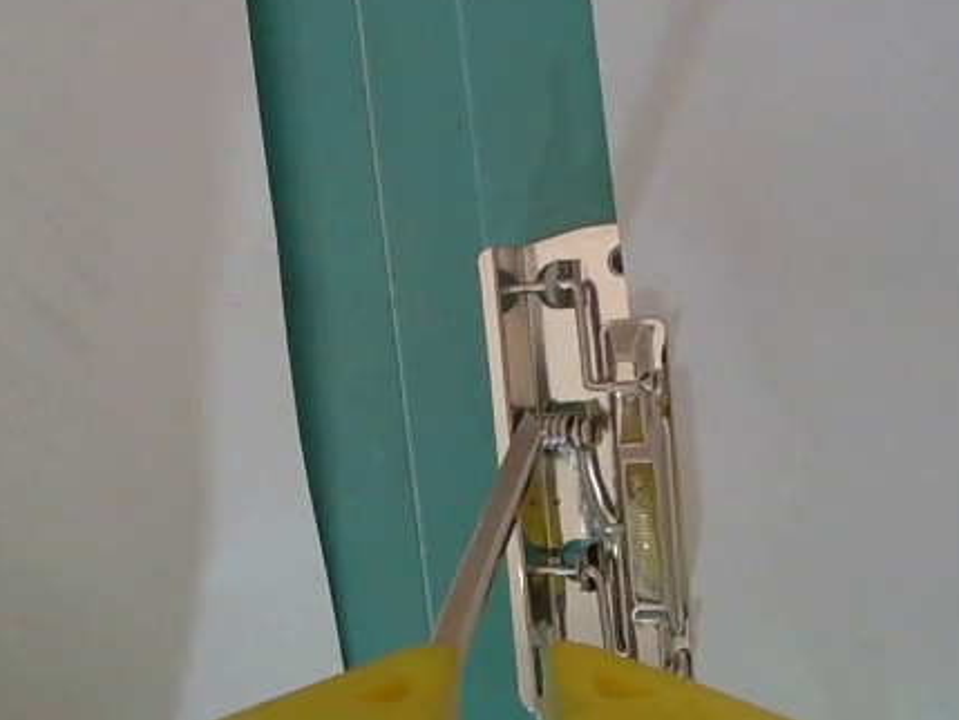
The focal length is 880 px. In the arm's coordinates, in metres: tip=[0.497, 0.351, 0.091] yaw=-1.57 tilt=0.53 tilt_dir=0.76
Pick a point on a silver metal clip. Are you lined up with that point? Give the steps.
Silver metal clip: pixel (593, 463)
Going straight down, the gripper lands at: (636, 535)
Error right in the picture ≈ -0.008 m
Error up in the picture ≈ 0.012 m
Picture right, in the arm's axes = (cos(yaw), sin(yaw)) = (cos(-1.57), sin(-1.57)) = (0.001, -1.000)
Picture up, in the arm's axes = (-sin(yaw), cos(yaw)) = (1.000, 0.001)
Move = error right × picture right + error up × picture up = -0.008 × (0.001, -1.000) + 0.012 × (1.000, 0.001) = (0.012, 0.008) m
Goal = tip + move = (0.497, 0.351) + (0.012, 0.008) = (0.509, 0.359) m
Length of the move = √(0.012² + 0.008²) = 0.014 m
Lined up (within 0.02 m)? 0.014 < 0.02, so yes
